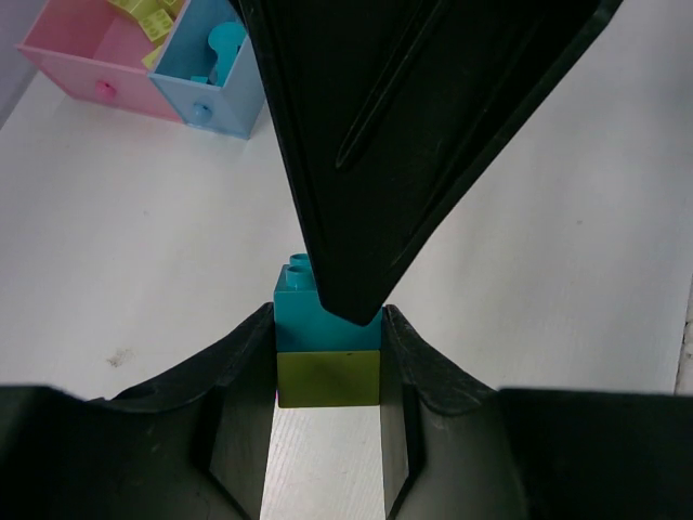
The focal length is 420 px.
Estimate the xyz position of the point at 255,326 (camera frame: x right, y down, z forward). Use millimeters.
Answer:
(-24, 17, 119)

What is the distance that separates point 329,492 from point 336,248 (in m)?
0.288

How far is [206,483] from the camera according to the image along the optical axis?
0.232 ft

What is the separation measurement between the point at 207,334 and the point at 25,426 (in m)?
0.349

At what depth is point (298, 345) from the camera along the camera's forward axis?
0.124m

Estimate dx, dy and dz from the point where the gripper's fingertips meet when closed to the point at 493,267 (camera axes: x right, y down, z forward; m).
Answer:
(0.134, -0.017, 0.209)

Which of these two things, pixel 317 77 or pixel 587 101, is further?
pixel 587 101

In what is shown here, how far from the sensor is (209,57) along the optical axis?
43.6 centimetres

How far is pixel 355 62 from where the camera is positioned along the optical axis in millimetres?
80

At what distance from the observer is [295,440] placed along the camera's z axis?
1.103ft

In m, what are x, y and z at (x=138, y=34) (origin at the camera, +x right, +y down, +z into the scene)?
(-0.233, -0.266, 0.477)

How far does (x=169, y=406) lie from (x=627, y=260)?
39.0 centimetres

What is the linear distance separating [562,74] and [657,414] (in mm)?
63

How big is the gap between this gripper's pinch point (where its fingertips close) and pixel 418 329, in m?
0.216

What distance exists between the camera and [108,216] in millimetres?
416

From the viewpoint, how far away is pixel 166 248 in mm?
398

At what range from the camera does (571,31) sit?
7.1cm

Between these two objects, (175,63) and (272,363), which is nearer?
(272,363)

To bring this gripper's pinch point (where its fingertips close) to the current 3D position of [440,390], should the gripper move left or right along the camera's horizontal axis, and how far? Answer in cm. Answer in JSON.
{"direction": "right", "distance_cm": 2.3}

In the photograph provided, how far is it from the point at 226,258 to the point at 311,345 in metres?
0.282

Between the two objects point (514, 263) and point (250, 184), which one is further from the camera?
point (250, 184)

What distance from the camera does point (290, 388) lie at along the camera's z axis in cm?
12.7

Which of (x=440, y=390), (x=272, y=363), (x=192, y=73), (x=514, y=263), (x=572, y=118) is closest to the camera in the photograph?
(x=440, y=390)

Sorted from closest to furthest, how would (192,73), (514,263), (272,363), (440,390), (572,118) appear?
(440,390), (272,363), (514,263), (572,118), (192,73)

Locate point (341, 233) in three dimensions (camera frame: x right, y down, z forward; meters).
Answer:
(0.000, -0.007, 0.094)

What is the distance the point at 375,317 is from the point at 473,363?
239 millimetres

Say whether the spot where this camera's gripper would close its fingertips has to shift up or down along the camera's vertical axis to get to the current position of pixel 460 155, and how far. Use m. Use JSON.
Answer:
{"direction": "up", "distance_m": 0.040}
